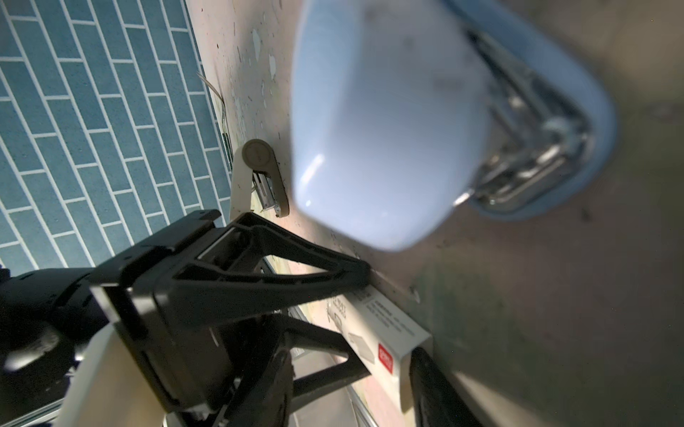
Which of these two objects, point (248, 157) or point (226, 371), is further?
point (248, 157)

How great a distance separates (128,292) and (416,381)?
106 mm

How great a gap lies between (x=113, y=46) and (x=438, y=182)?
30.73 inches

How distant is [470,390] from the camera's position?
8.0 centimetres

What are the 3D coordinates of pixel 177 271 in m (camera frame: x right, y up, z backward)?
(-0.063, -0.017, -0.089)

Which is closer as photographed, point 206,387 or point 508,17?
point 508,17

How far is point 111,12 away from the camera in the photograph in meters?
0.500

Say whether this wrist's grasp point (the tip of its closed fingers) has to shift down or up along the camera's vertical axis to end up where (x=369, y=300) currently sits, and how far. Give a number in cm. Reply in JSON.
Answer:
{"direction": "up", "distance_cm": 1.8}

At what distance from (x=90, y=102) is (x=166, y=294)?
0.690 metres

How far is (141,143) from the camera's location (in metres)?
0.561

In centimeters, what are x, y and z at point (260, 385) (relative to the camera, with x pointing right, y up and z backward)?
(-2.7, -4.7, -7.4)

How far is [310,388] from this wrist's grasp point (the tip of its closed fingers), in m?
0.030

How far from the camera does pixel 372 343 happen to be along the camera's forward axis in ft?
0.322

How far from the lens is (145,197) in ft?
1.910

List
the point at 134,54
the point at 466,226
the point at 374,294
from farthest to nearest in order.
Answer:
the point at 134,54
the point at 374,294
the point at 466,226

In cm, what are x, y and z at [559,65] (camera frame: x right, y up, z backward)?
(3.4, 2.4, -3.8)

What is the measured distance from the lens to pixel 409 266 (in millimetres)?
91

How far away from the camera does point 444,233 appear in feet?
0.239

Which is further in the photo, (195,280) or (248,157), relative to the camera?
(248,157)

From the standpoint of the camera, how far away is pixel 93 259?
1.819ft

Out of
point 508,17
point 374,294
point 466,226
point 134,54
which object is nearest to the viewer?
point 508,17

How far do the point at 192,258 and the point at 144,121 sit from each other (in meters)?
0.657

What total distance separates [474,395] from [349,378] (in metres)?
0.056

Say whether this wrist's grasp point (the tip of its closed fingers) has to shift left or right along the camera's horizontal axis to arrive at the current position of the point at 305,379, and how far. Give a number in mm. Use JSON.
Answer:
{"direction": "left", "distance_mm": 19}

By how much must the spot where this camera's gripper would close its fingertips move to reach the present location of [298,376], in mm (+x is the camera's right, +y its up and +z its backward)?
(-36, -57, -87)

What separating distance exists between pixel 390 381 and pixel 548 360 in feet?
0.178

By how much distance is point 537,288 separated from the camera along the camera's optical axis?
0.177ft
